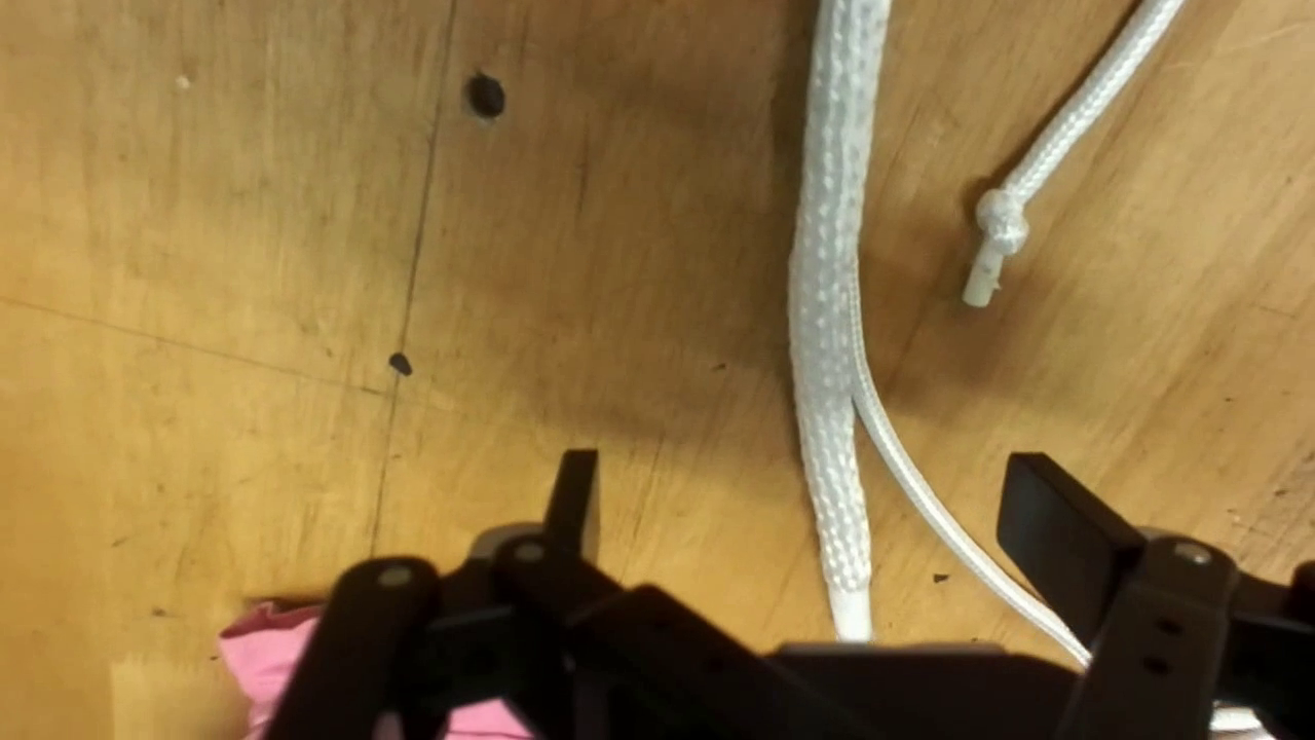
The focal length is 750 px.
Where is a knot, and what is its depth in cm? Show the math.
Pixel: (1002, 222)
Endpoints: (997, 189), (1007, 254)
Size in the image = √((1007 − 997)² + (254 − 189)²) = 66 px
Physical size ≈ 1.5 cm
Distance from the camera = focal length × physical size ÷ size in the image = 750 × 1.5 ÷ 66 = 17.0 cm
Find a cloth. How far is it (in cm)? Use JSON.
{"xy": [262, 640], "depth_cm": 22.0}
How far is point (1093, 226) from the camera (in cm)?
17.5
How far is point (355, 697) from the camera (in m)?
0.085
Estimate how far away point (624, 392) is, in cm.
19.7
